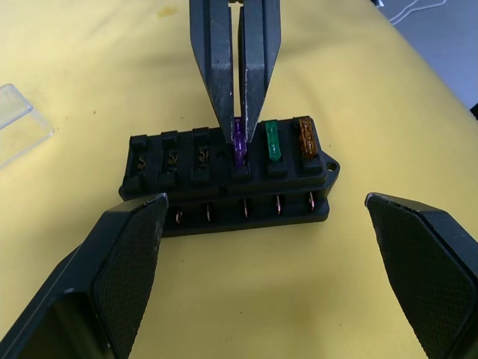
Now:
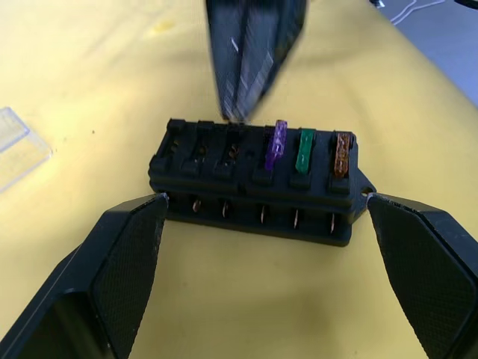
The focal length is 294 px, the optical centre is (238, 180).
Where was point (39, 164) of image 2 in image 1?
[40, 141]
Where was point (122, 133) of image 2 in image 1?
[123, 115]
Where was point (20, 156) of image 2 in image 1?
[22, 132]
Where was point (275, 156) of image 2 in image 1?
moved
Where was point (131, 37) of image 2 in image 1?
[133, 21]
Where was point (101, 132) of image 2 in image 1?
[102, 113]
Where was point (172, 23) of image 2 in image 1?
[175, 9]
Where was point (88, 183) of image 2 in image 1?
[89, 161]
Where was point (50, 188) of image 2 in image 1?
[52, 165]
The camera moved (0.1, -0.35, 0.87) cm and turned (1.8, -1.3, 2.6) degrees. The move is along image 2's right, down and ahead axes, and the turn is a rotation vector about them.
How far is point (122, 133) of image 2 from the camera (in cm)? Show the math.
Same point in image 1: (123, 115)
Lens distortion: small
With the camera's turn undone = (123, 115) rotated by (-1.8, 1.3, -2.6) degrees = (129, 130)
Disparity in x = 129 - 122 = 7 px, too small to triangulate
Depth by eye: about 18.3 cm
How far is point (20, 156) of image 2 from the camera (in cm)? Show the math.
Same point in image 1: (22, 132)
Lens distortion: small
With the camera's turn undone = (22, 132) rotated by (-1.8, 1.3, -2.6) degrees = (31, 152)
Disparity in x = 31 - 20 = 11 px
Pixels from centre = 31 - 238 = -207 px
Depth = (focal length * move right - pixels from centre * move ahead) / disparity = (294 * 0.1 - (-207) * 0.87) / 11 = (29.4 - (-180.09)) / 11 = 209.49 / 11 = 19.0 cm
